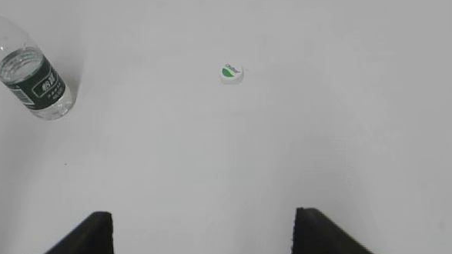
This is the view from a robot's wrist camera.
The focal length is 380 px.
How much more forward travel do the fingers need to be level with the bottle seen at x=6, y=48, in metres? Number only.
0.335

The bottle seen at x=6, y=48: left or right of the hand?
left

